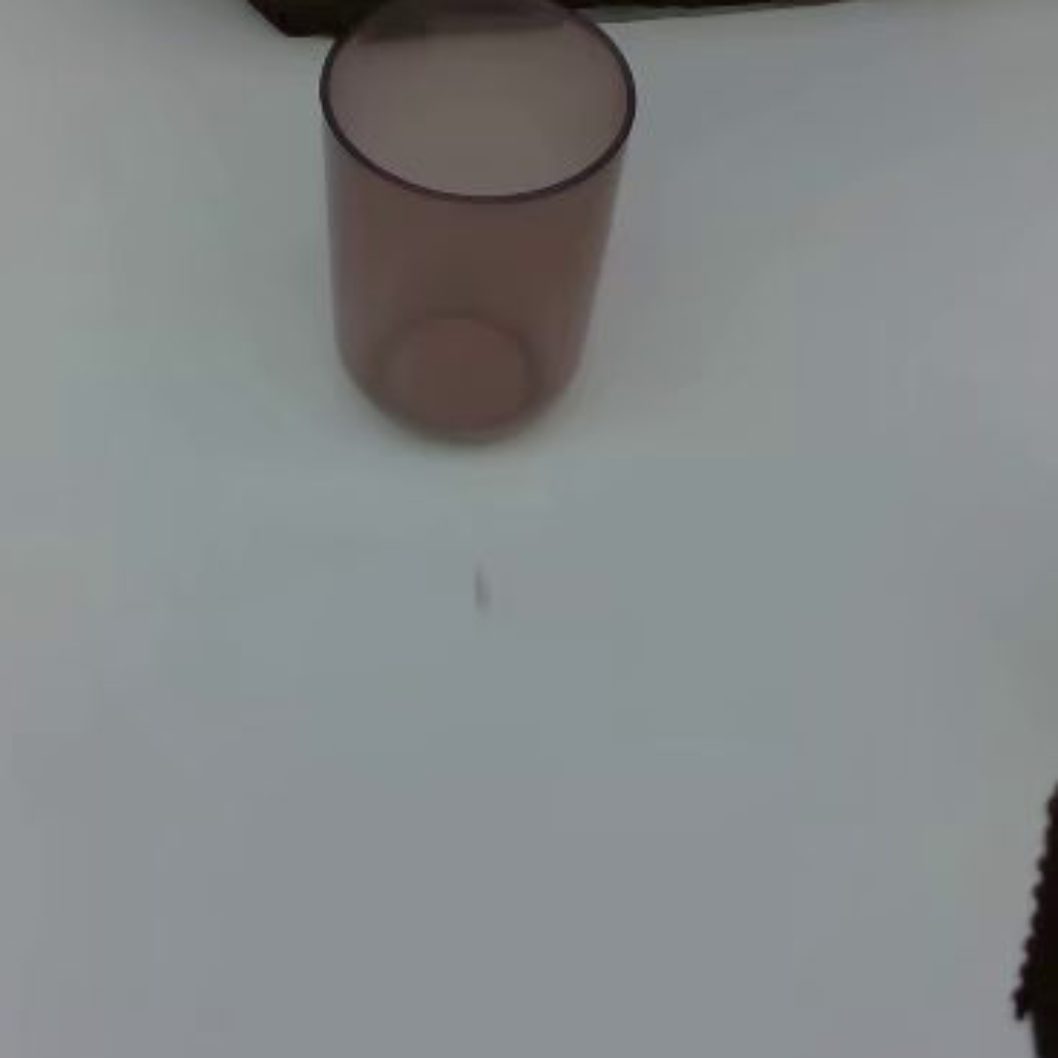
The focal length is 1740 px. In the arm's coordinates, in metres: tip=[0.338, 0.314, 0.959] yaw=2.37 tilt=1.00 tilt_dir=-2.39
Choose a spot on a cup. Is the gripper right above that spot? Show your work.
Cup: at (478, 107)
Going straight down, the gripper lands: below the image
Gap right in the image ≈ 0.020 m
Gap up in the image ≈ 0.239 m
Image right, in the arm's axes = (cos(yaw), sin(yaw)) = (cos(2.37), sin(2.37)) = (-0.717, 0.697)
Image up, in the arm's axes = (-sin(yaw), cos(yaw)) = (-0.697, -0.717)
Move = gap right × image right + gap up × image up = 0.020 × (-0.717, 0.697) + 0.239 × (-0.697, -0.717) = (-0.181, -0.157) m
Target = tip + move = (0.338, 0.314) + (-0.181, -0.157) = (0.157, 0.157) m
Length of the move = √((-0.181)² + (-0.157)²) = 0.240 m
Lined up (within 0.02 m)? 0.240 ≥ 0.02, so no
